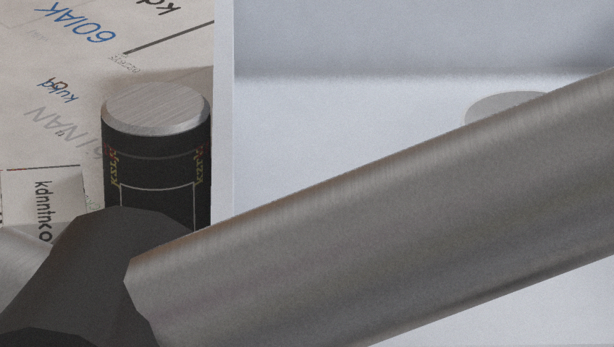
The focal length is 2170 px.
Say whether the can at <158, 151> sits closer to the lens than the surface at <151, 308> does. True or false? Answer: false
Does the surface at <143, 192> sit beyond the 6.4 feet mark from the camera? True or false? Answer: false
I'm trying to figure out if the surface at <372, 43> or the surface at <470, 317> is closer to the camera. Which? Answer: the surface at <470, 317>
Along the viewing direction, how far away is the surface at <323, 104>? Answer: 6 feet
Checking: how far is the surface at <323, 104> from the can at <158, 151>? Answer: 1 foot
